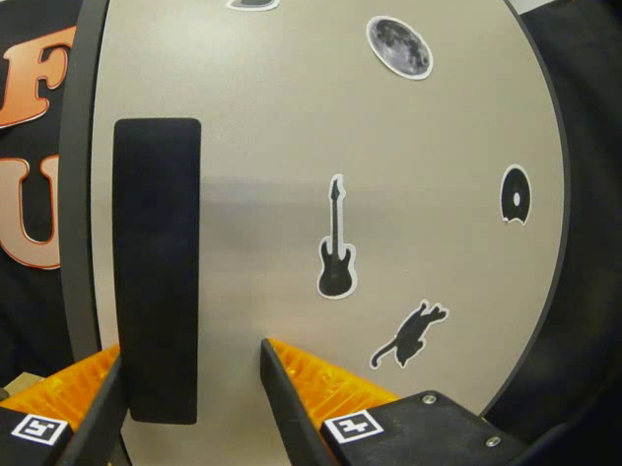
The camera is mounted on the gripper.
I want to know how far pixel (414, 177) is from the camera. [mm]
172 mm.
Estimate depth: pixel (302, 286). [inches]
6.2 in.
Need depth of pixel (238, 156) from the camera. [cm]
13.9 cm.
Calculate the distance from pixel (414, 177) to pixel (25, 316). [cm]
80.2 cm.
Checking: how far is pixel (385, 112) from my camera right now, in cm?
16.3 cm.
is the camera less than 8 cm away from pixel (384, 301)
Nope.
